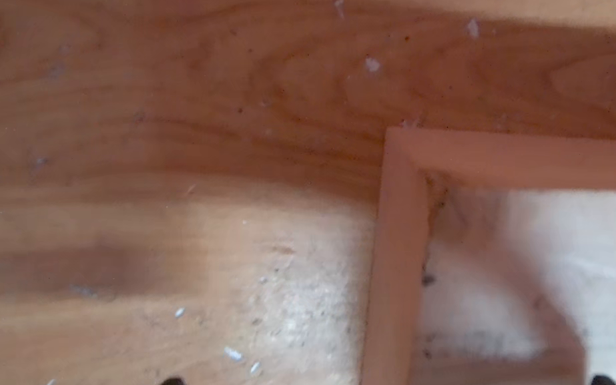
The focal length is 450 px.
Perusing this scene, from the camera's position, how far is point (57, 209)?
0.376 feet

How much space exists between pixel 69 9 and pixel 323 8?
5.2 centimetres

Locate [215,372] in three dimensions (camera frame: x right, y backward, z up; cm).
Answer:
(-2.3, -13.2, -4.5)

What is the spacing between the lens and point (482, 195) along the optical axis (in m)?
0.077

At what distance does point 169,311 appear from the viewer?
0.125 m

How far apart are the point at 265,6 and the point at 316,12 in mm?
11

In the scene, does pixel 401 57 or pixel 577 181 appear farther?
pixel 401 57

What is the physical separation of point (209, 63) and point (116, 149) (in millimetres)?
28

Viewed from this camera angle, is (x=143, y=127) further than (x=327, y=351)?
No

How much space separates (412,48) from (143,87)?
6.2cm

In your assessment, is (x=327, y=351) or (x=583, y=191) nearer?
(x=583, y=191)

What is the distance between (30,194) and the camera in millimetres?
113

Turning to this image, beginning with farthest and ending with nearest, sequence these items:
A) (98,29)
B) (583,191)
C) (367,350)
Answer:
(367,350) > (98,29) > (583,191)

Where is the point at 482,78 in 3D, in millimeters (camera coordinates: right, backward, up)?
(45, -108, 28)

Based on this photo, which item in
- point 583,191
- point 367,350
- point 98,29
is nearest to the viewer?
point 583,191

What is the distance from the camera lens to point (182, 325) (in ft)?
0.416

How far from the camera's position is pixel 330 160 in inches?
4.47

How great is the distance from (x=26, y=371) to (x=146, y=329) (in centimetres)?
2.9

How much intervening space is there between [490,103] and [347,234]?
5.0cm

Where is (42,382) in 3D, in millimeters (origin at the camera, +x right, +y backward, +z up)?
(-64, -130, -43)

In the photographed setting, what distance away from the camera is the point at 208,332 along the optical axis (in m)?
0.128

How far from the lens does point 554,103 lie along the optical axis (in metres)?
0.111

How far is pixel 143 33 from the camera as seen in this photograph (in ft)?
0.335
